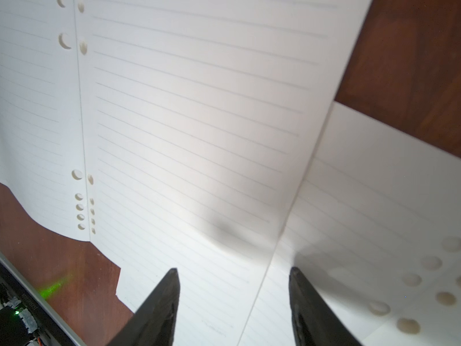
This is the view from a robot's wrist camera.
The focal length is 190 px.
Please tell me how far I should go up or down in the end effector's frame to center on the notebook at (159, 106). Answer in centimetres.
up: 7.1

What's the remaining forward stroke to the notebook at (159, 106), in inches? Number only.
1.6

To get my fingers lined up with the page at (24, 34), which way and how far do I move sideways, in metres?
left: 0.140

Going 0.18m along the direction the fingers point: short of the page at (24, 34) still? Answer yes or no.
No

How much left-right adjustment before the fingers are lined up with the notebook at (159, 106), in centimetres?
left: 4.2

